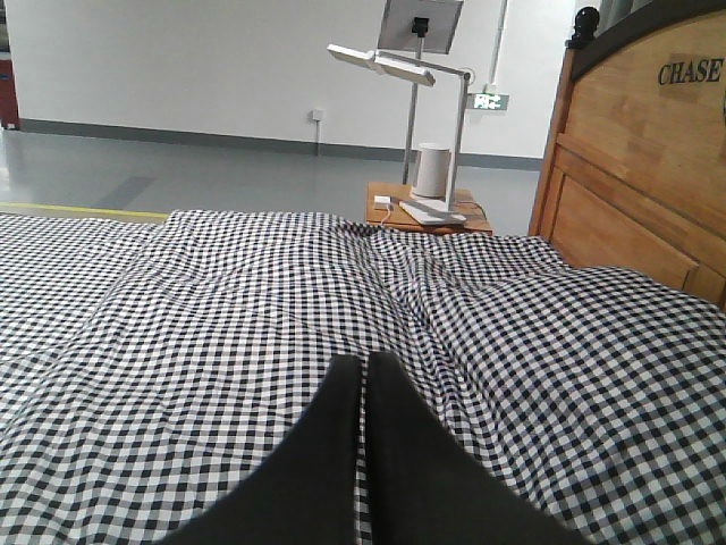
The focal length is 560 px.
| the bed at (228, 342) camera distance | 770 millimeters |
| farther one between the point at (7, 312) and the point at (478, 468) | the point at (7, 312) |
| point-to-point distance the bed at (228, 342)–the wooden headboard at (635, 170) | 805 millimeters |
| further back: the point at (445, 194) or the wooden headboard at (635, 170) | the point at (445, 194) |
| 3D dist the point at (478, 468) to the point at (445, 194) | 1964 millimeters |
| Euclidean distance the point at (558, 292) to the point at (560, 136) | 751 millimeters |
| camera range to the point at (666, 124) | 945 millimeters |
